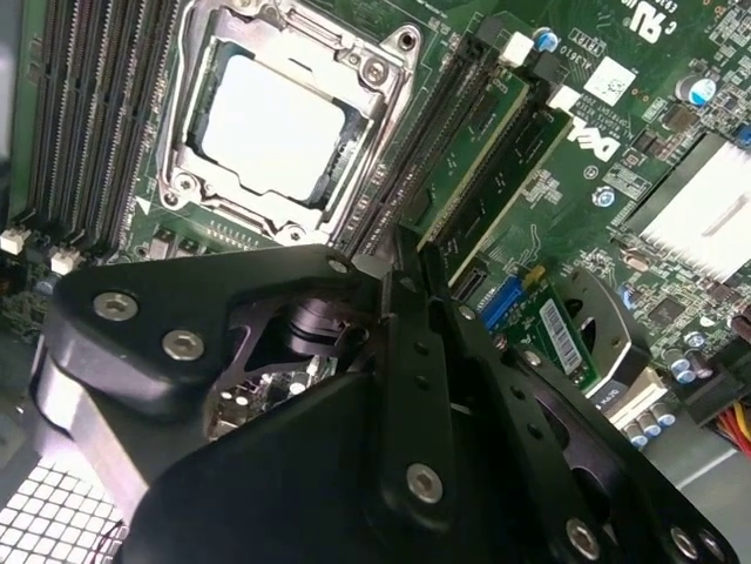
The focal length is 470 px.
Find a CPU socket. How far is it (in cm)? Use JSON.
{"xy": [285, 106], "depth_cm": 15.9}
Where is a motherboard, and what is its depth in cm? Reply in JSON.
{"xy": [162, 134], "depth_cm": 17.3}
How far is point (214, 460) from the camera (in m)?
0.061
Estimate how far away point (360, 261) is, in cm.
13.4
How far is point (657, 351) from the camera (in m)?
0.216
